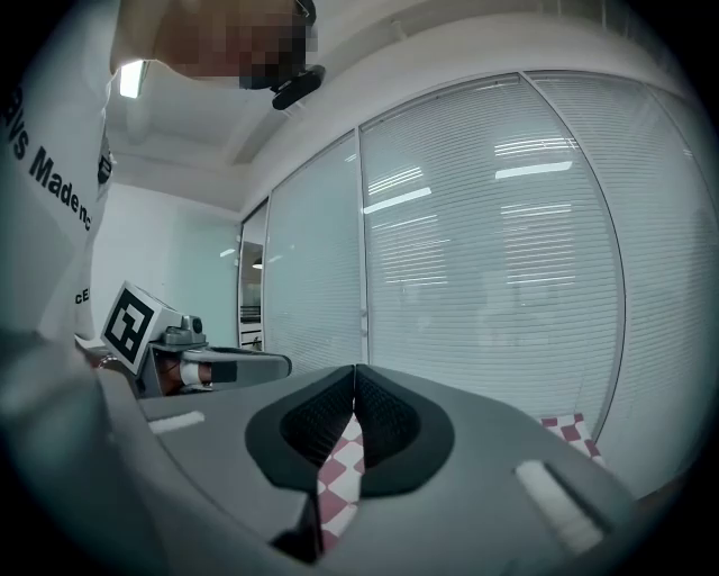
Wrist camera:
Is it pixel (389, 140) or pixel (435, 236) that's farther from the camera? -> pixel (389, 140)
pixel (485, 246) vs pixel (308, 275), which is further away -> pixel (308, 275)
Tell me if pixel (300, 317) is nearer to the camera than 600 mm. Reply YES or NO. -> NO
